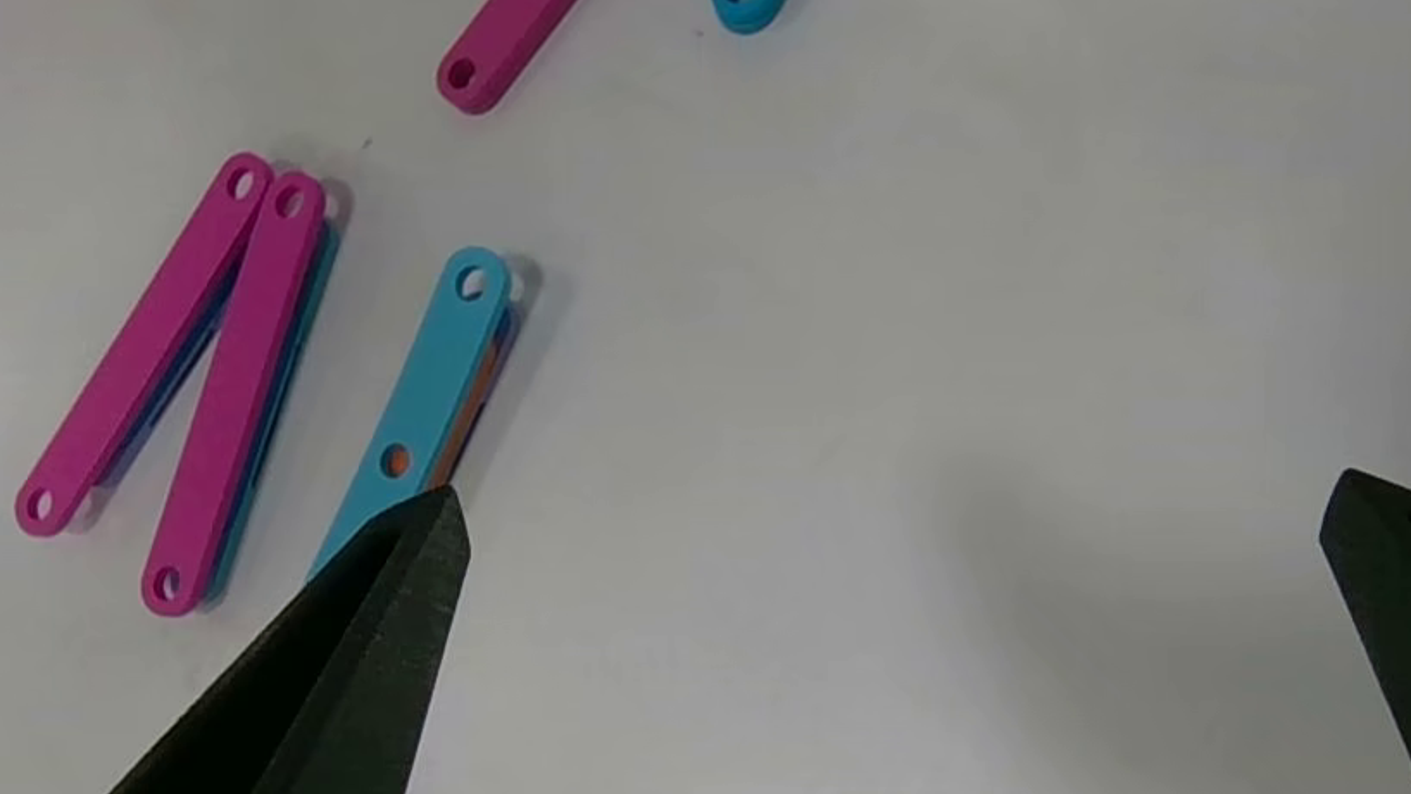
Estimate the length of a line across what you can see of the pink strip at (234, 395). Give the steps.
True size ≈ 12.8 cm
Opposite edges: (165, 613), (304, 175)
Apparent size = √((304 - 165)² + (613 - 175)²) = 460 px
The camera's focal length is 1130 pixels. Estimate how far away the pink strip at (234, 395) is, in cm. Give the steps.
Depth = focal length · true size / apparent size = 1130 · 12.8 / 460 = 31.4 cm
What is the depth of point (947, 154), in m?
0.27
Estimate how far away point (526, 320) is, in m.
0.30
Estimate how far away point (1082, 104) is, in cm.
26.2
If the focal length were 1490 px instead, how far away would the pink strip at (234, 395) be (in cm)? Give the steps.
Depth = focal length · true size / apparent size = 1490 · 12.8 / 460 = 41.5 cm
